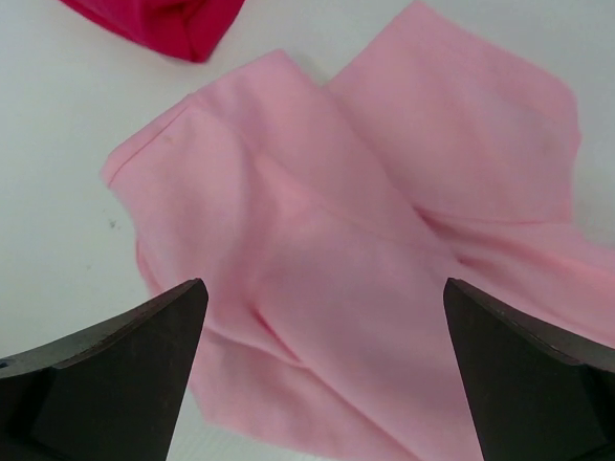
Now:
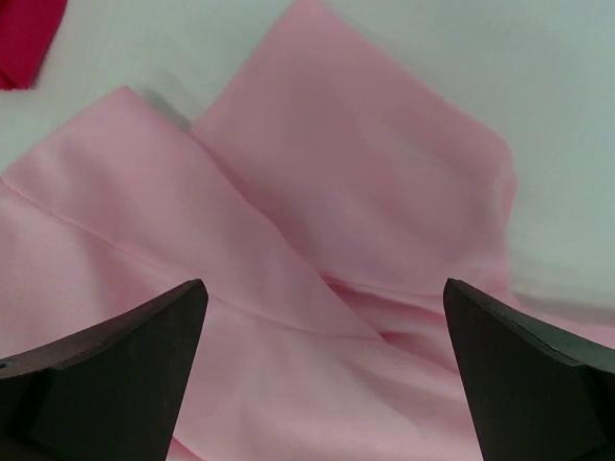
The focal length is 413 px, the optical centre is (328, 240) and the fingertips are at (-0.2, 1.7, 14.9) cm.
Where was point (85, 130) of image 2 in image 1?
[251, 74]
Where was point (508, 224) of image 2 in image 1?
[575, 163]
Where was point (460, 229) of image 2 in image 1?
[530, 169]
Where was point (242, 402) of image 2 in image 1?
[336, 304]
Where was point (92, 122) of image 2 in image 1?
[255, 71]
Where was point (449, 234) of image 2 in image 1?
[521, 172]
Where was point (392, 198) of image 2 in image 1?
[475, 144]
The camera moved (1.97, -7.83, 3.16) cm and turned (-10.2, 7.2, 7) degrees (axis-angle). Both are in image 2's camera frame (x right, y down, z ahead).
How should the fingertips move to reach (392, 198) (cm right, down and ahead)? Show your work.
Same point in image 1: (475, 144)
Lens distortion: small
Without the rotation = (475, 144) rotated by (10.2, -7.2, -7) degrees = (408, 52)
Disparity in y = 52 - 198 = -146 px
Pixels from centre = 52 - 240 = -188 px
Depth = (focal length × move down - pixels from centre × move ahead) / disparity = (413 × (-7.83) - (-188) × 3.16) / (-146) = (-3233.79 - (-594.08)) / (-146) = -2639.71 / (-146) = 18.1 cm
Right of the camera = (x - centre x) × depth / focal length = (392 - 328) × 18.1 / 413 = 2.8 cm
Down from the camera = (y - centre y) × depth / focal length = (198 - 240) × 18.1 / 413 = -1.8 cm
Offset = (right, down, depth) - fingertips = (2.8, -1.8, 18.1) - (-0.2, 1.7, 14.9) = (3.0, -3.5, 3.2) cm
Between the fingers? no
